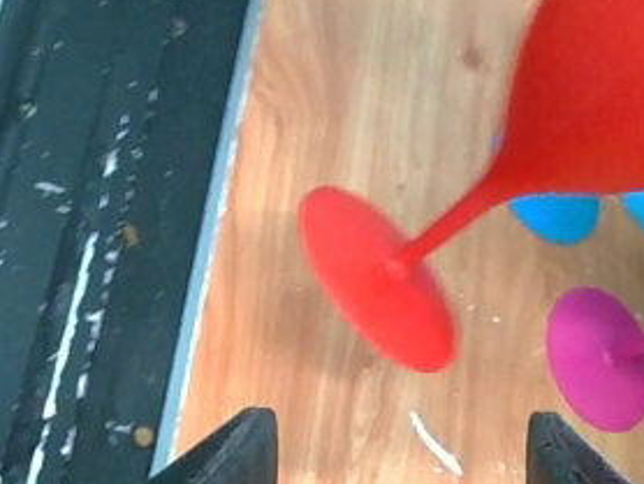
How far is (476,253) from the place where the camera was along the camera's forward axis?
422 mm

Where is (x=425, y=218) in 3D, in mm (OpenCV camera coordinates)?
(48, -10, 414)

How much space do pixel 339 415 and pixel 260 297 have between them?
5.5cm

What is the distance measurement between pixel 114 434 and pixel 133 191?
91 mm

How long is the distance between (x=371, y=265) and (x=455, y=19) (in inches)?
8.76

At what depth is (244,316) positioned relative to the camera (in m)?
0.35

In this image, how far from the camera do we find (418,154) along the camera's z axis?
42.6cm

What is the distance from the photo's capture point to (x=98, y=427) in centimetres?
31.0

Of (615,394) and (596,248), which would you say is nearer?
(615,394)

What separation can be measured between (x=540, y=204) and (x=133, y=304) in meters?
0.22

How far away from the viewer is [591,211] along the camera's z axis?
1.553 ft

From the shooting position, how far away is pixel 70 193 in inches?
13.16

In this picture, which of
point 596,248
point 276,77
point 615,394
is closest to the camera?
point 276,77

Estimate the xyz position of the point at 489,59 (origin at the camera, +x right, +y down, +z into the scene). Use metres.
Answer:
(0.090, -0.096, 0.478)

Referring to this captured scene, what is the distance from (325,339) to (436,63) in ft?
0.55

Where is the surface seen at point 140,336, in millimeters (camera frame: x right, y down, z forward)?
(-63, 34, 328)

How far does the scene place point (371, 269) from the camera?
29.7 cm

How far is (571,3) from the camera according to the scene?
0.768ft

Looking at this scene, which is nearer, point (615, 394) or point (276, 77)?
point (276, 77)

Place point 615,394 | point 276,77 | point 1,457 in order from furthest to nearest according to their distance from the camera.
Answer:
point 615,394, point 276,77, point 1,457

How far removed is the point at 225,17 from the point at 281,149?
2.47 inches

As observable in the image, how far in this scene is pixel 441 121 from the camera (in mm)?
443
